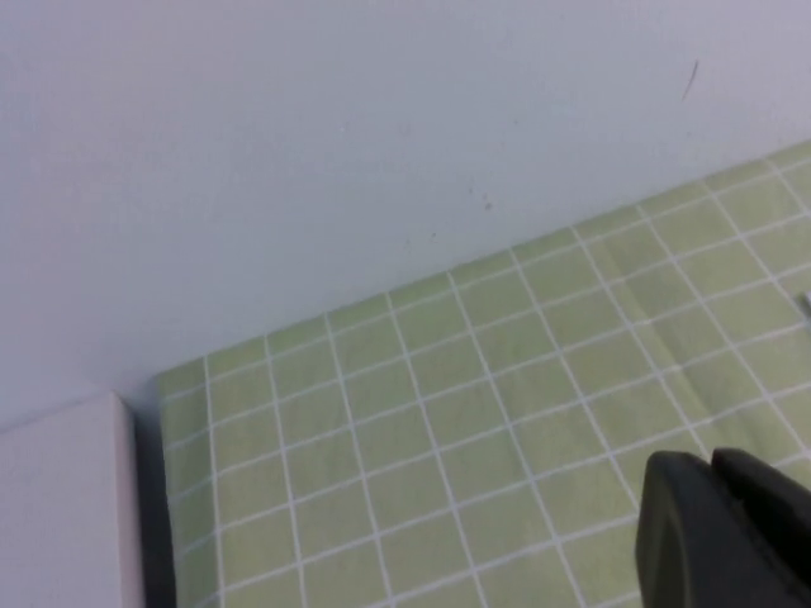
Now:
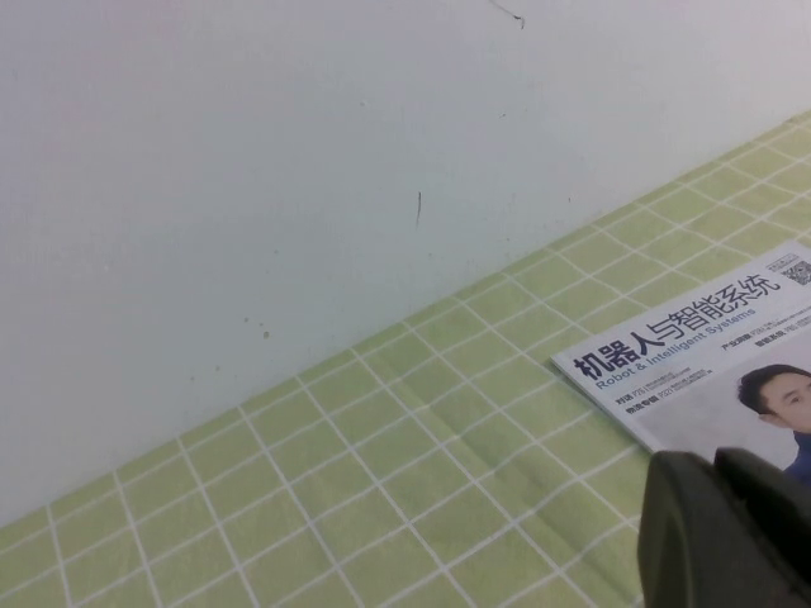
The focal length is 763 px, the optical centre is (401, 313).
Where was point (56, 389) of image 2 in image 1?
[282, 244]
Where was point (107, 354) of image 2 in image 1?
[331, 216]
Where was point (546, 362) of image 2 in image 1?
[799, 298]
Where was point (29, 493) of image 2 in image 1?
[252, 326]
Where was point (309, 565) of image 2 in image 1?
[504, 470]
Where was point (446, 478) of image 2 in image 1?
[658, 413]
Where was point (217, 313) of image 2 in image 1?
[441, 186]
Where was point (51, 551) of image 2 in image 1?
[269, 386]
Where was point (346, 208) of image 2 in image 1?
[603, 84]
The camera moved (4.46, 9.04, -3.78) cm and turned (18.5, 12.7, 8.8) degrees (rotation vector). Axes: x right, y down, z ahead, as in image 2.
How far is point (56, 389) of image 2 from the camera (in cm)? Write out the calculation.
Match in image 1: (282, 244)
Lens distortion: small
With the camera's turn undone = (282, 244) rotated by (-18.5, -12.7, -8.8) degrees = (102, 533)
Disparity in y = 533 − 389 = 144 px
Pixels from centre = 533 − 313 = 220 px
Depth = (focal length × move down − pixels from centre × move ahead) / disparity = (763 × 9.04 − 220 × (-3.78)) / 144 = (6897.52 − (-831.6)) / 144 = 7729.12 / 144 = 53.7 cm
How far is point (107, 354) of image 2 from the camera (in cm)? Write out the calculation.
Match in image 1: (331, 216)
Lens distortion: small
With the camera's turn undone = (331, 216) rotated by (-18.5, -12.7, -8.8) degrees = (155, 493)
Disparity in y = 493 − 354 = 139 px
Pixels from centre = 493 − 313 = 180 px
Depth = (focal length × move down − pixels from centre × move ahead) / disparity = (763 × 9.04 − 180 × (-3.78)) / 139 = (6897.52 − (-680.4)) / 139 = 7577.92 / 139 = 54.5 cm
